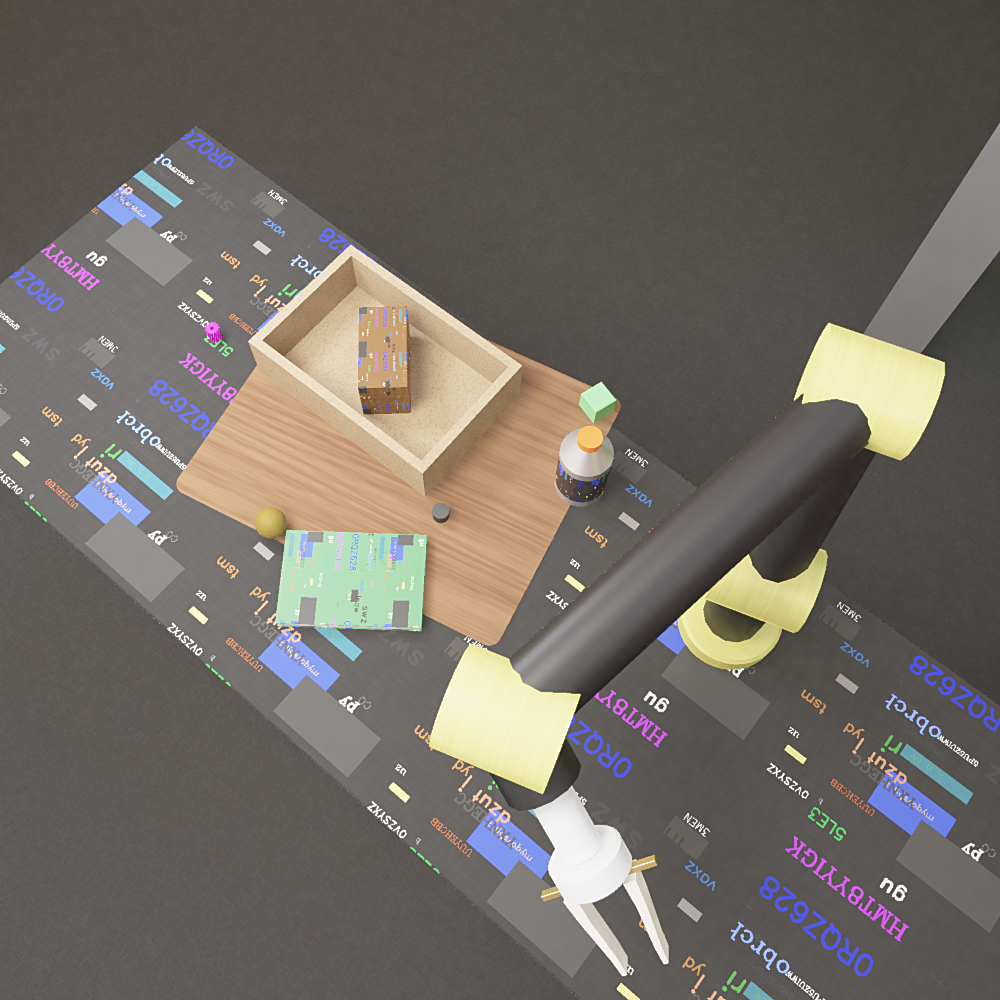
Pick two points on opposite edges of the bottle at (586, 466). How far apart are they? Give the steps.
Actual size ~ 6.4 cm
Opposite edges: (558, 459), (608, 472)
Apparent size = sqrt((608 - 558)**2 + (472 - 459)**2) = 52 px
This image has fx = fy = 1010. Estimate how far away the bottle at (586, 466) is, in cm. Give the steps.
Depth = focal length * actual size / apparent size = 1010 * 6.4 / 52 = 124.3 cm
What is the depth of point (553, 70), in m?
2.77
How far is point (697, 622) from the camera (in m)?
1.24
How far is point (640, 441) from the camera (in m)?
2.33
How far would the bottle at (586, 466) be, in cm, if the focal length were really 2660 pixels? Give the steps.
Depth = focal length * actual size / apparent size = 2660 * 6.4 / 52 = 327.4 cm
